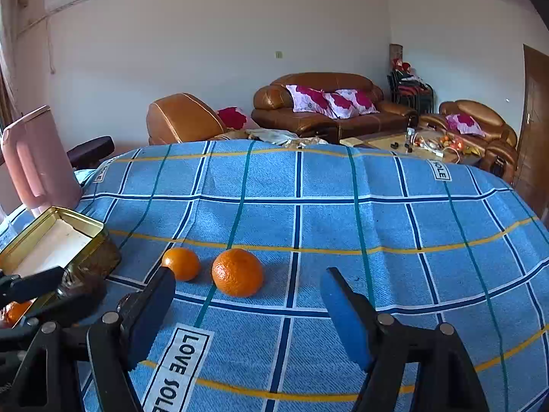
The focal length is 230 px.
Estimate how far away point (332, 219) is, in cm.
27.7
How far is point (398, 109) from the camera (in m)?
2.472
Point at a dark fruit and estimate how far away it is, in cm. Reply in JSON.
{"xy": [86, 285], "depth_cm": 12.7}
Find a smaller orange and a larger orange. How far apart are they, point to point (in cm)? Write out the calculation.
Smaller orange: at (181, 263), depth: about 22.1 cm
Larger orange: at (237, 272), depth: about 19.8 cm
Offset in the image plane: about 5.7 cm
Depth offset = 22.1 - 19.8 = 2.3 cm
Total distance = sqrt(offset in the image plane^2 + depth offset^2) = sqrt(5.7^2 + 2.3^2) = 6.1 cm
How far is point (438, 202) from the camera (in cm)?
24.4
